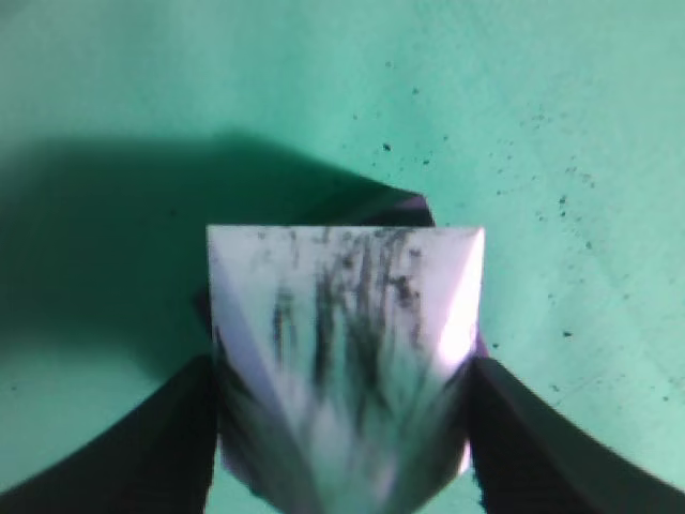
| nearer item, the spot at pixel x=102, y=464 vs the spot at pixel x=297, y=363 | spot at pixel x=102, y=464 |
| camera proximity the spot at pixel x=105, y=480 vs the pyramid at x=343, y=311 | spot at pixel x=105, y=480 |
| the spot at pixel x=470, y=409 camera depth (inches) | 4 |
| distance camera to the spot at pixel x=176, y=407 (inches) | 4 |
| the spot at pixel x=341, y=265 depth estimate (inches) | 4 |
